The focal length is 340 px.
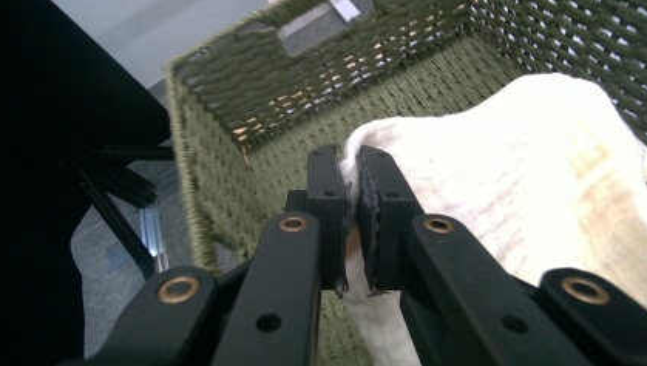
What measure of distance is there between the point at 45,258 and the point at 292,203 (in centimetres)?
107.2

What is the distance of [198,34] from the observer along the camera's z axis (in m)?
1.467

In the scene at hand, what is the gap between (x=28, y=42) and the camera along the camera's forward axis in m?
0.793

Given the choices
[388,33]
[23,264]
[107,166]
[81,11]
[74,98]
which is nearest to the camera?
[388,33]

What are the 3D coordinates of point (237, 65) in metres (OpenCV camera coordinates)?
(-0.069, -0.094, 0.269)

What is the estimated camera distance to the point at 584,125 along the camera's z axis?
128 mm

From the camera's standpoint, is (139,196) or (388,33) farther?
(139,196)

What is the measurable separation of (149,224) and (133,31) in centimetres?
80.7

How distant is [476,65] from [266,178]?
21.5 cm

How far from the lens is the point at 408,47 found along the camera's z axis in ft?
1.034

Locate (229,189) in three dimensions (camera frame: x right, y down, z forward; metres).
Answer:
(-0.069, 0.005, 0.245)

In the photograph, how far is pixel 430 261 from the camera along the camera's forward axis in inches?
2.57

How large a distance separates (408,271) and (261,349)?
43mm

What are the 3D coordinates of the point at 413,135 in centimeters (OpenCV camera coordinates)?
(4.0, -2.1, 14.8)

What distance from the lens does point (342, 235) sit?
0.087 m

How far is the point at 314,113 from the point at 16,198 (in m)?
0.935

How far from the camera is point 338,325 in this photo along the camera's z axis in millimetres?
231

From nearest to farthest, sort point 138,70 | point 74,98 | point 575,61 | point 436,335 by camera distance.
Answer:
1. point 436,335
2. point 575,61
3. point 74,98
4. point 138,70

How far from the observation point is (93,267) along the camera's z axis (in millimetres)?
1123

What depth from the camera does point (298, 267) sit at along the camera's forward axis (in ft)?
0.206

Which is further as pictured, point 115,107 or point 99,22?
point 99,22

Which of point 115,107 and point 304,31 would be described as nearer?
point 115,107

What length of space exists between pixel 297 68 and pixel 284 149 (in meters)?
0.075
